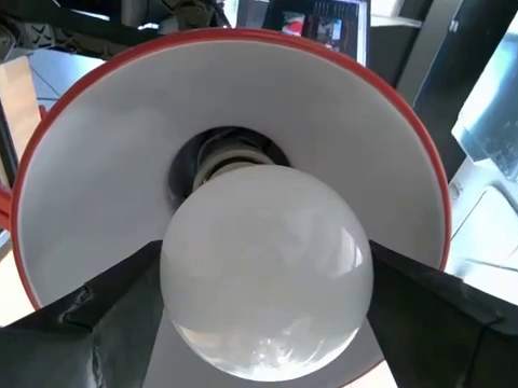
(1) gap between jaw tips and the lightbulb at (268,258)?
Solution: Looks like 1 inch.
